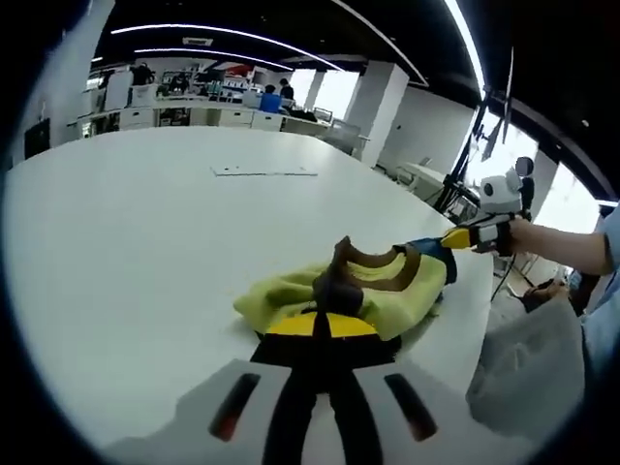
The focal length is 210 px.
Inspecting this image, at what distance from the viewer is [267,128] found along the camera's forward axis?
2.258 meters

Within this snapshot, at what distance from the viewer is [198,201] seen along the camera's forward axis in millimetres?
301

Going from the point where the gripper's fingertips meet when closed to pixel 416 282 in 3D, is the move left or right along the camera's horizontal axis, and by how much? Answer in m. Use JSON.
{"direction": "right", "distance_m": 0.111}

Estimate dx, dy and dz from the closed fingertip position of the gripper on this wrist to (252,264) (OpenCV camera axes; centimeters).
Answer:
(-7.8, -0.6, 10.9)

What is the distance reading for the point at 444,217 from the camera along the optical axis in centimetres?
70.4

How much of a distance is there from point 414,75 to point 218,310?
18.301 ft

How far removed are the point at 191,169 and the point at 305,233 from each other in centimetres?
30.9

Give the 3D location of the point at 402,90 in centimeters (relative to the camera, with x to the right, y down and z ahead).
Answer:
(196.4, -323.3, 374.5)

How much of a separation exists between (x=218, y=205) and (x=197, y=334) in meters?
0.221

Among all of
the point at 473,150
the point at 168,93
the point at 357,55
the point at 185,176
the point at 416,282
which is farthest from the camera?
the point at 357,55

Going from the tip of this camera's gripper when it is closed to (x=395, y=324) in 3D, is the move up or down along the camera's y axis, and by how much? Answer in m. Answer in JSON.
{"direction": "down", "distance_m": 0.035}

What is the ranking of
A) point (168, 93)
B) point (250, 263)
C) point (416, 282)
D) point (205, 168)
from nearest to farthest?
point (416, 282)
point (250, 263)
point (205, 168)
point (168, 93)

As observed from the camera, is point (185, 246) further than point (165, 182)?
No

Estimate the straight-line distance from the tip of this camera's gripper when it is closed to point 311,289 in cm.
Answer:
6.7

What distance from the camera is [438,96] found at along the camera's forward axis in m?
3.750

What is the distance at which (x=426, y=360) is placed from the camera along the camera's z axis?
0.182 meters

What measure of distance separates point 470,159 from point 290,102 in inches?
139.29

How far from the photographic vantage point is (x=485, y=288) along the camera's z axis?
0.359 metres

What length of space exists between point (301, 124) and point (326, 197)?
8.613 ft

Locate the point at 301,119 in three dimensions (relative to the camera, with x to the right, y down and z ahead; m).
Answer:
(-0.239, -1.471, 2.512)

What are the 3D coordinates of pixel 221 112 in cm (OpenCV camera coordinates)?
(-107.0, -125.3, 179.4)

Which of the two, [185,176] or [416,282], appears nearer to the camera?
[416,282]

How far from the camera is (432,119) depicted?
402.1 cm

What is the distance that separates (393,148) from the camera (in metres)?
4.910

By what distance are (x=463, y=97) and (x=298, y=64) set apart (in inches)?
216.51

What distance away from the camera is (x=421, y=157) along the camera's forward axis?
443.5 cm

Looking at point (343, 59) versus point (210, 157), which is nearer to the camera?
point (210, 157)
